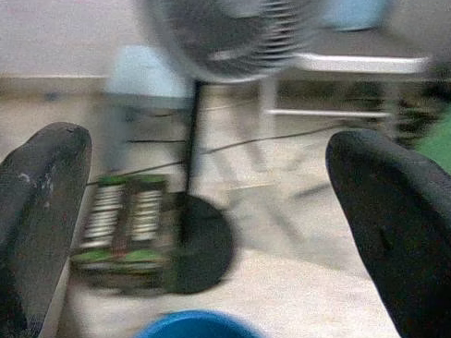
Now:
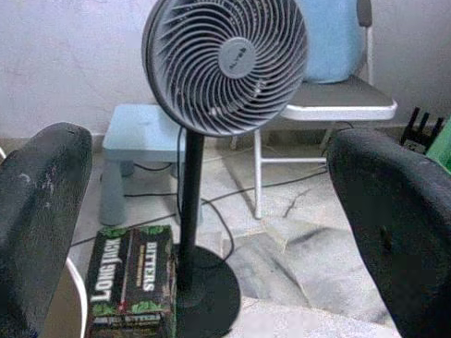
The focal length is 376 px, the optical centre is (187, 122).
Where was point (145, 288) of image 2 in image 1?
[141, 237]
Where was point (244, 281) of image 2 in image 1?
[244, 232]
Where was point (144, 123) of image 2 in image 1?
[150, 66]
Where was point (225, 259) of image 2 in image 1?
[226, 210]
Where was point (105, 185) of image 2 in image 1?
[107, 129]
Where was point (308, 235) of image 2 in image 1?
[314, 190]
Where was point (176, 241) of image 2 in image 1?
[180, 189]
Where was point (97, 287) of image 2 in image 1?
[93, 233]
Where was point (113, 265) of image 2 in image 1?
[112, 211]
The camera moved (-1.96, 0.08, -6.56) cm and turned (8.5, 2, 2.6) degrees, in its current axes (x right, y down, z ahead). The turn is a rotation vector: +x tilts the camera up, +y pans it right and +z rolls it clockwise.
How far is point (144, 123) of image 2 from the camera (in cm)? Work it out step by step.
Match in image 1: (150, 66)
Lens distortion: small
Without the rotation = (150, 66) rotated by (-8.5, -2, -2.6) degrees = (136, 124)
Parallax in x = 136 - 144 = -8 px, too small to triangulate
Estimated depth ~ 114.9 cm
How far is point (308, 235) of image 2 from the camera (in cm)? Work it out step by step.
Match in image 1: (314, 190)
Lens distortion: small
Without the rotation = (314, 190) rotated by (-8.5, -2, -2.6) degrees = (308, 243)
Parallax in y = 243 - 235 = 8 px, too small to triangulate
Estimated depth ~ 114.1 cm
